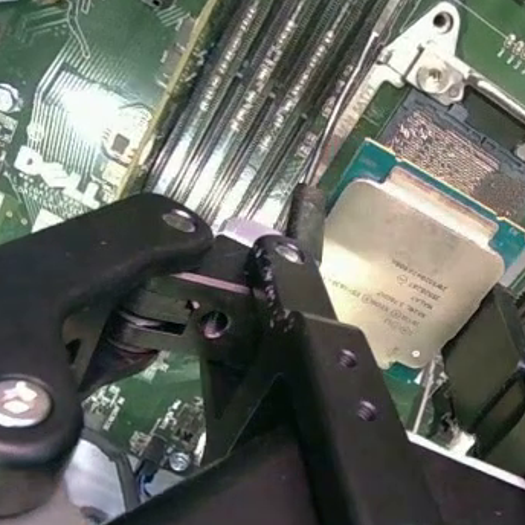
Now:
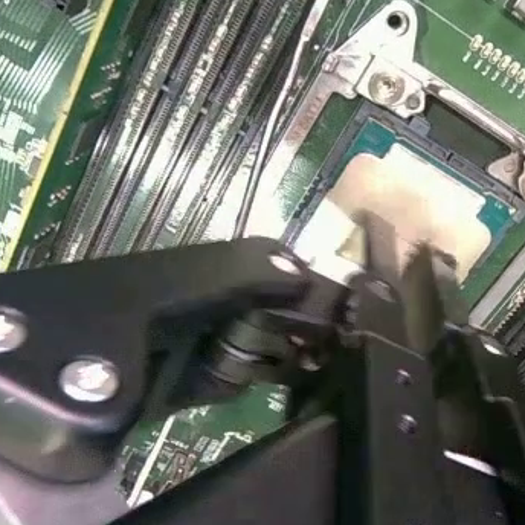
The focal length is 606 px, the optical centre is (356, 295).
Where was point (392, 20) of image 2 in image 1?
[438, 20]
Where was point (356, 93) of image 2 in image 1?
[404, 82]
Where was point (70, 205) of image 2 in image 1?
[147, 177]
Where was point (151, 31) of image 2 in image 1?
[231, 25]
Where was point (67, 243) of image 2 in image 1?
hidden
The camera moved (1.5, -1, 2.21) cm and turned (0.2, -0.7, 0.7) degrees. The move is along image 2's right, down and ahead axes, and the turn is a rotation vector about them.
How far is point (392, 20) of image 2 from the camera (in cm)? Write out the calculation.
Same point in image 1: (438, 20)
Lens distortion: small
Without the rotation = (438, 20) rotated by (-0.2, 0.7, -0.7) degrees = (442, 21)
Parallax in x = 442 - 392 = 50 px
Pixels from centre = 442 - 356 = 86 px
Depth = (focal length × move right - pixels from centre × move ahead) / parallax = (606 × 1.5 - 86 × 2.21) / 50 = (909 - 190.06) / 50 = 718.94 / 50 = 14.4 cm
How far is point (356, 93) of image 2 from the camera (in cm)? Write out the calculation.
Same point in image 1: (404, 82)
Lens distortion: small
Without the rotation = (404, 82) rotated by (-0.2, 0.7, -0.7) degrees = (409, 84)
Parallax in x = 409 - 356 = 53 px
Pixels from centre = 409 - 356 = 53 px
Depth = (focal length × move right - pixels from centre × move ahead) / parallax = (606 × 1.5 - 53 × 2.21) / 53 = (909 - 117.13) / 53 = 791.87 / 53 = 14.9 cm
